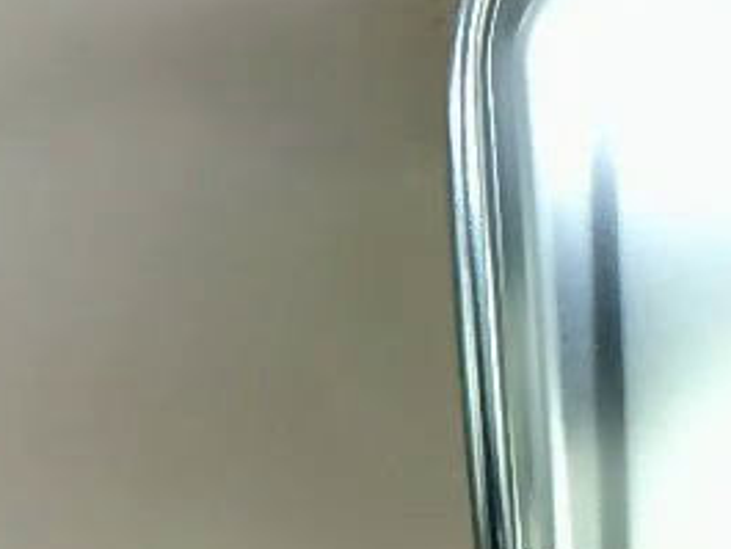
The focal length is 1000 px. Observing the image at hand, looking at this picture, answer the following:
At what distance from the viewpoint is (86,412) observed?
1.111ft

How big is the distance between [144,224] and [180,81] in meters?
0.049

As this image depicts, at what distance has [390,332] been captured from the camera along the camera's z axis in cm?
33.4

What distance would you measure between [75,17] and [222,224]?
0.282 ft

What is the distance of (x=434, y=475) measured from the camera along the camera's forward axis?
1.123 feet

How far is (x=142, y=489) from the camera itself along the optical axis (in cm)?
34.3

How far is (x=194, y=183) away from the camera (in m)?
0.327

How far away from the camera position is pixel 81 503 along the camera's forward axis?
344mm

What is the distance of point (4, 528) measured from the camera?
345 millimetres

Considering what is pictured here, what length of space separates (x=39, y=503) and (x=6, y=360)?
5.3 centimetres

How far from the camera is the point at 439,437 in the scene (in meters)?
0.340

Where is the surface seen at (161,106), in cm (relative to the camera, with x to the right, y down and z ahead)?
(-6.8, -5.5, 32.4)

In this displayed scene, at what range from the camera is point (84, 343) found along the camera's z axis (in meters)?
0.335

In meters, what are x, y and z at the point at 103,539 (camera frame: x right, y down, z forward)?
(-0.096, 0.094, 0.345)

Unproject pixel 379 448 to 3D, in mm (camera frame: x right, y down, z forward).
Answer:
(4, 59, 340)

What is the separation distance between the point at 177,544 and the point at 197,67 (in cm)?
16.5

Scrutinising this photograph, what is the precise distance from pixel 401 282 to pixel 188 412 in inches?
3.36
